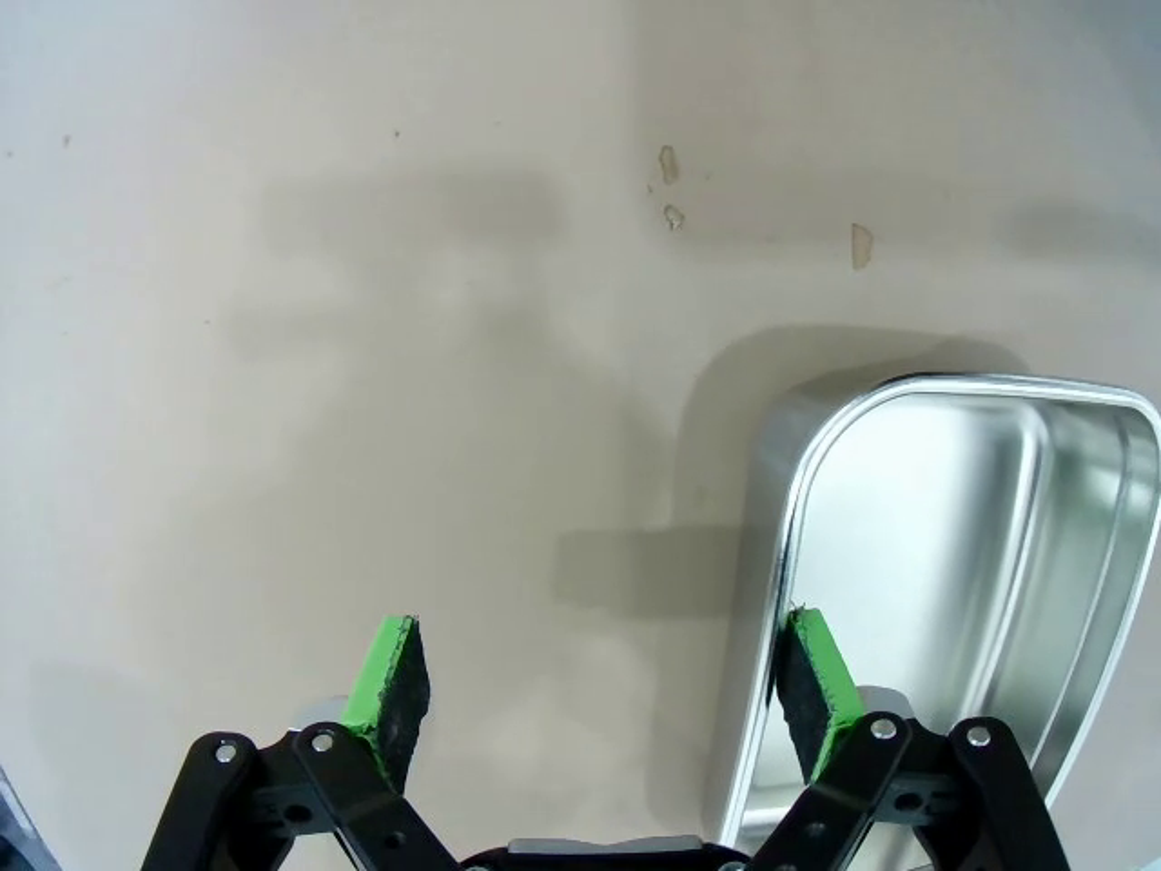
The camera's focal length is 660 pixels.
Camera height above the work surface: 0.17 m
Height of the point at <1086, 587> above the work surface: 0.03 m
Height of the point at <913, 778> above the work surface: 0.10 m
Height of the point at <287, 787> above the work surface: 0.10 m
